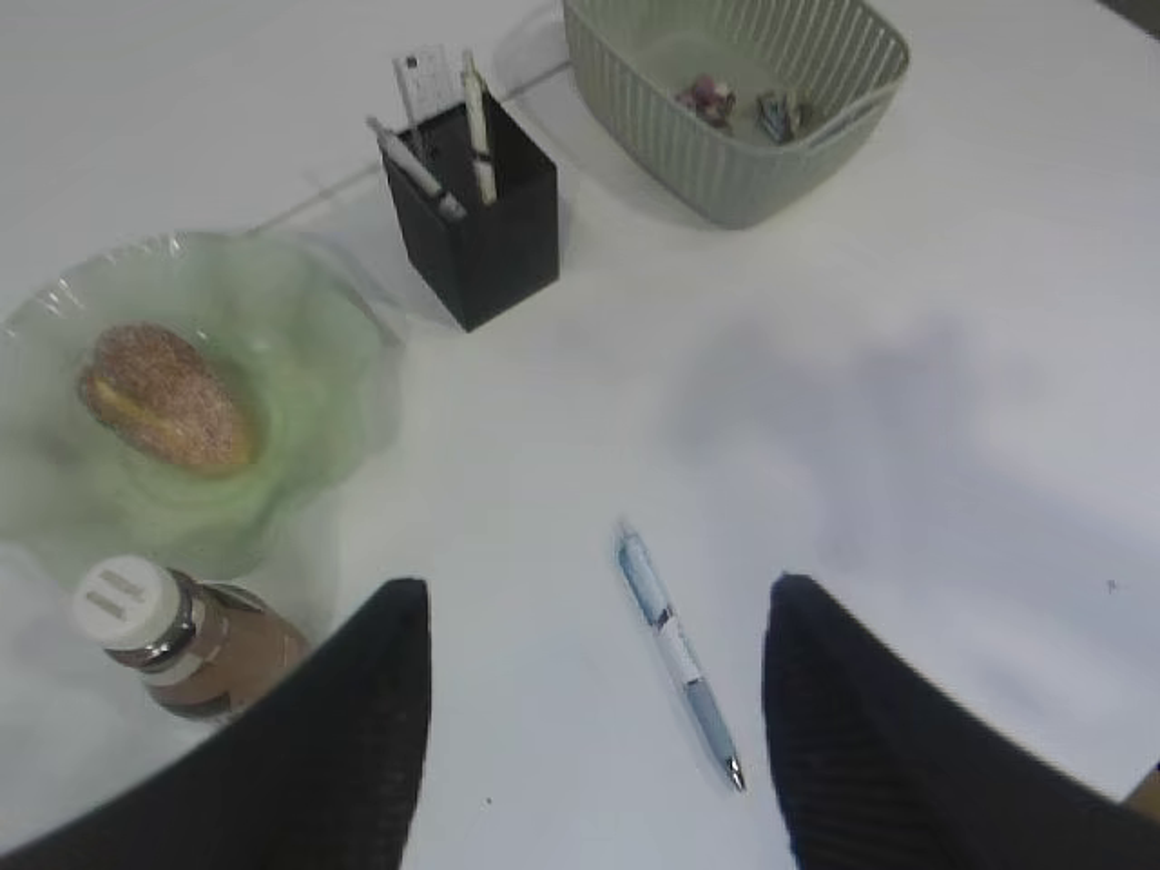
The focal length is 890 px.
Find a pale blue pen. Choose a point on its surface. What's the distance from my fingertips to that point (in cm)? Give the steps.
Where the fingertips would meet: pixel (597, 641), depth: about 12.0 cm
Pale blue pen: pixel (635, 560), depth: about 48.1 cm
Ahead = object depth - fingertip depth = 48.1 - 12.0 = 36.1 cm
Right of the fingertips: about 2.7 cm
Down from the fingertips: about 5.2 cm
Total distance = sqrt(ahead^2 + right^2 + down^2) = sqrt(36.1^2 + 2.7^2 + 5.2^2) = 36.6 cm
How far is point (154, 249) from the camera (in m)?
0.52
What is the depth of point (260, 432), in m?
0.51
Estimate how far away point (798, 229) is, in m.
0.60
